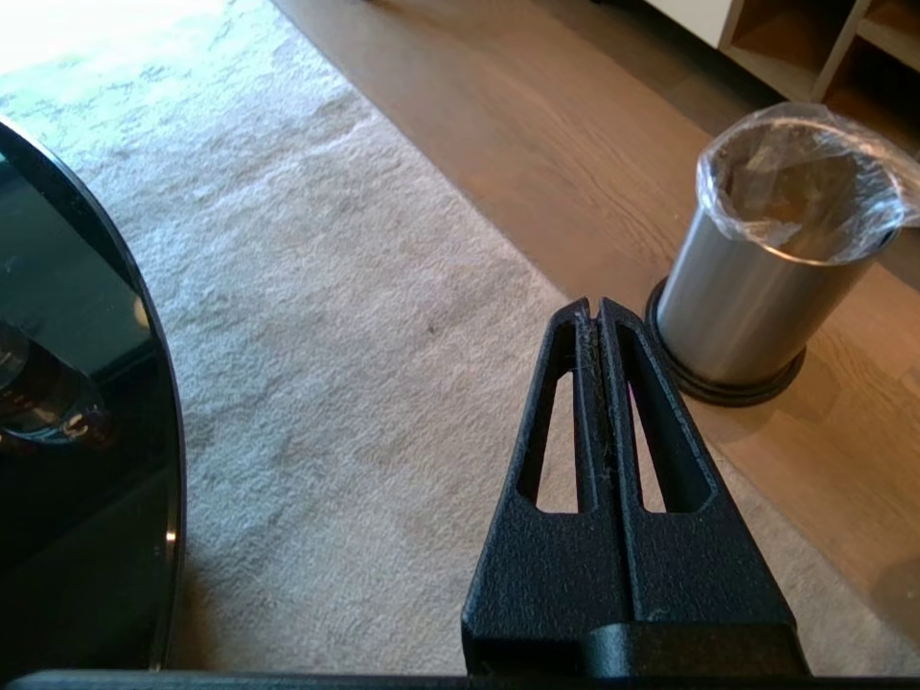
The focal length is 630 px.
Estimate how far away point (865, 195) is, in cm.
64.8
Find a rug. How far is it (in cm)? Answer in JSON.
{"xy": [354, 305], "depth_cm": 90.2}
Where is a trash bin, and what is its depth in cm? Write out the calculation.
Position in the image: (814, 193)
Endpoints: (703, 152), (838, 303)
Size in pixels = sqrt((838 - 703)^2 + (303 - 152)^2) = 203 px
True size: about 21.0 cm
Depth = focal length * true size / size in pixels = 630 * 21.0 / 203 = 65.2 cm
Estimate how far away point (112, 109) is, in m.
1.081
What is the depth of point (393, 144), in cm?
105.9
